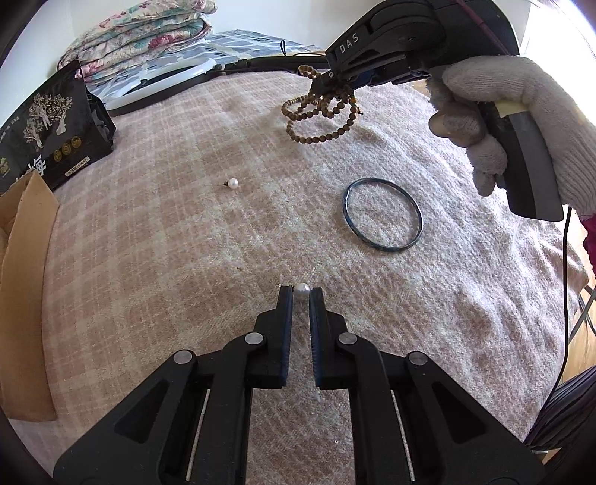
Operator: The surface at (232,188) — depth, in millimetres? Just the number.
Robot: 180
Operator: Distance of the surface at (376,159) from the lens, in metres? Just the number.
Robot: 0.210
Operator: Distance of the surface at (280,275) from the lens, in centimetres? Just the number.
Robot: 14.2
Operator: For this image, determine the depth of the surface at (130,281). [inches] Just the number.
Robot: 5.1
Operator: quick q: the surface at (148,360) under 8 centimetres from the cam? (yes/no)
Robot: no
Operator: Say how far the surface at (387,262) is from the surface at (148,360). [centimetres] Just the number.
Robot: 17.2
